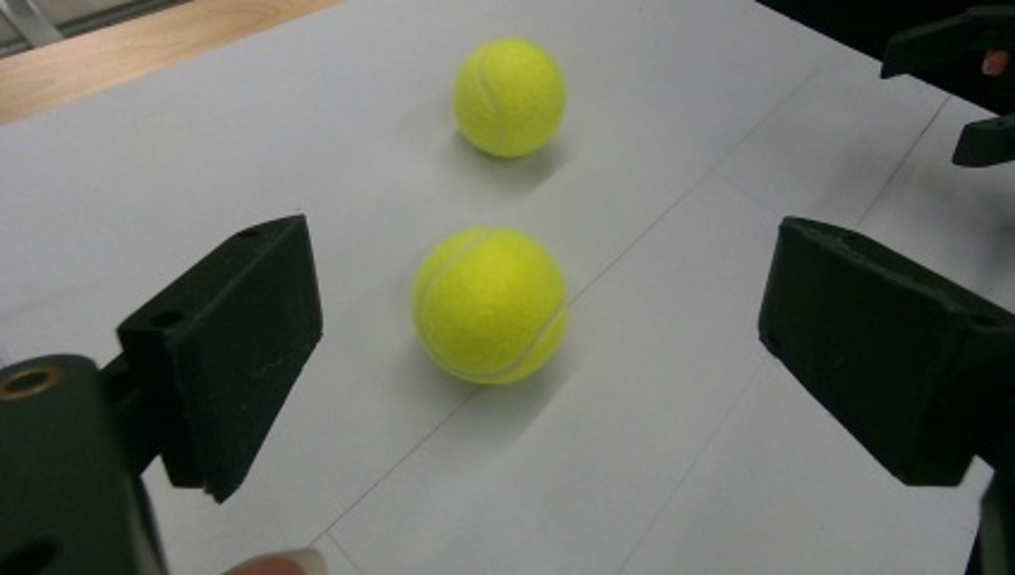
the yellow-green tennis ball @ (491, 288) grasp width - 6 cm
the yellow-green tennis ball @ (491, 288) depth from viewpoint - 20 cm
